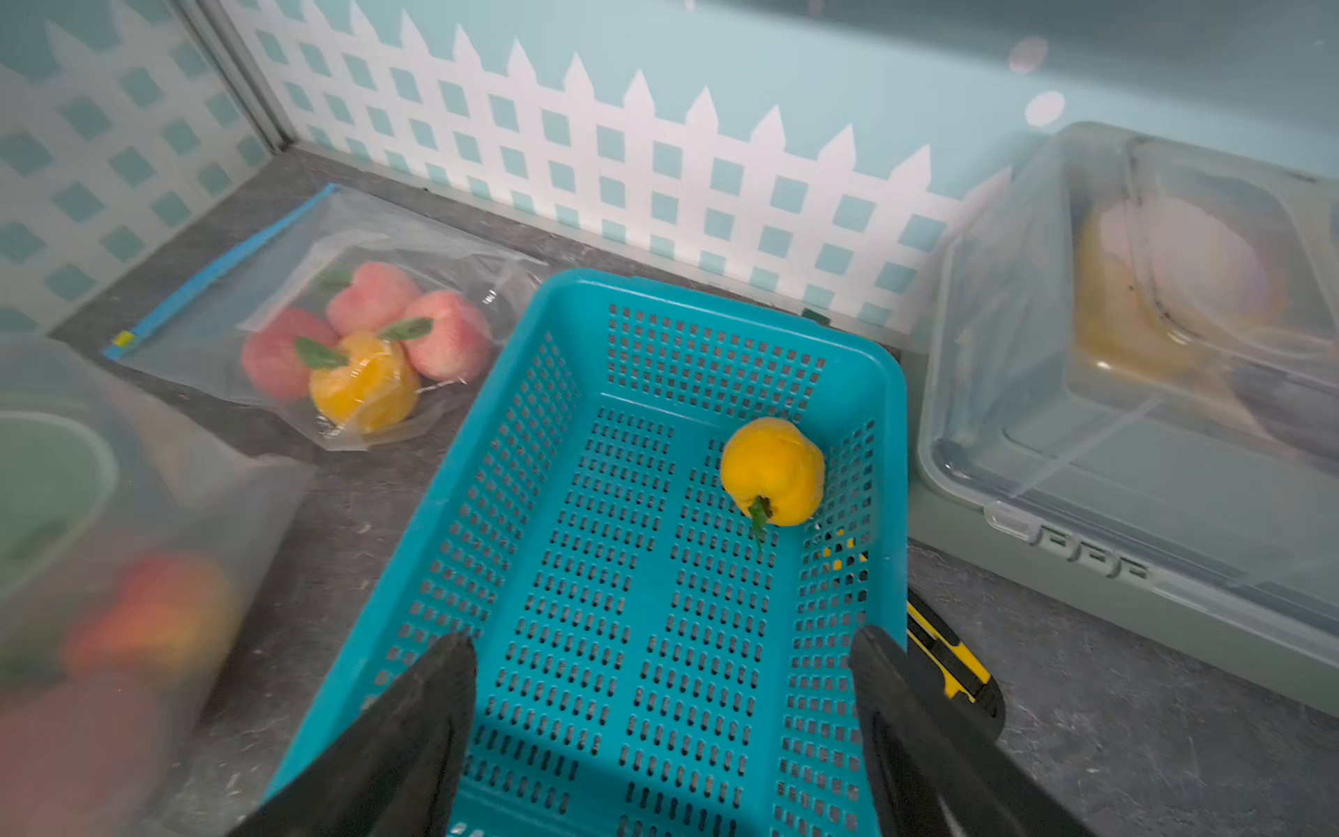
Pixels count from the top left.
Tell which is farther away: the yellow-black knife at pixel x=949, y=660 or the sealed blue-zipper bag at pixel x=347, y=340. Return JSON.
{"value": "sealed blue-zipper bag"}

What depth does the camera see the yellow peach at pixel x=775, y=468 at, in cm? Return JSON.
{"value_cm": 32.4}

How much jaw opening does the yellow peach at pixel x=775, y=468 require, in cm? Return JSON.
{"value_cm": 6.9}

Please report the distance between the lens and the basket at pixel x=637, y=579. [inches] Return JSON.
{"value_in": 13.6}

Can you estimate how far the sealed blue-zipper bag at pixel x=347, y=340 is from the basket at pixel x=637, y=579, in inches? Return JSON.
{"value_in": 11.2}

